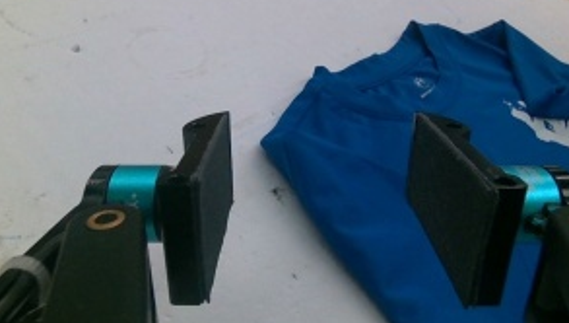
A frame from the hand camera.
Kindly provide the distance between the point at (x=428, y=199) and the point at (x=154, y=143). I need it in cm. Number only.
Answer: 15.4
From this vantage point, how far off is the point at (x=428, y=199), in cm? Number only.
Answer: 10.2
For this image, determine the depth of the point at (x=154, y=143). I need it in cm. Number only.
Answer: 21.7
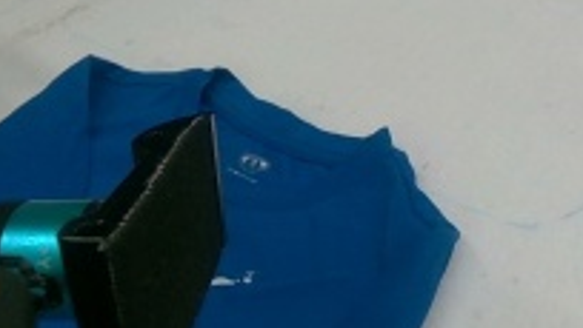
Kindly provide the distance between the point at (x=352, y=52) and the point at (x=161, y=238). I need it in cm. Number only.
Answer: 30.8
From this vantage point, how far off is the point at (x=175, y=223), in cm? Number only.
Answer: 9.0
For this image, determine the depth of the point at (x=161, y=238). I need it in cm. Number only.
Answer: 8.5
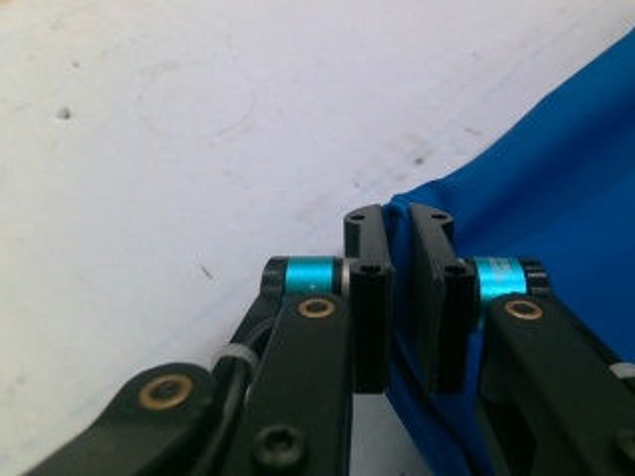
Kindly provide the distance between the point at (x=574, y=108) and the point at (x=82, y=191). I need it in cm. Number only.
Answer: 19.5
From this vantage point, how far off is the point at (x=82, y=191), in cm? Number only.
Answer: 17.2
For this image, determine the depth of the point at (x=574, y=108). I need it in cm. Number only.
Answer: 16.3
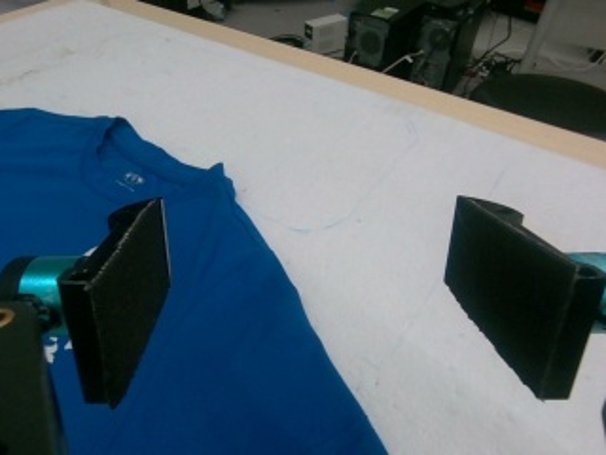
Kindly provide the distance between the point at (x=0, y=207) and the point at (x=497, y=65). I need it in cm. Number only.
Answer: 197.5
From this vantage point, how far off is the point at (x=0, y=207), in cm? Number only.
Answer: 27.9
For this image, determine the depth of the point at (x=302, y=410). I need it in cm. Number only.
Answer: 19.2
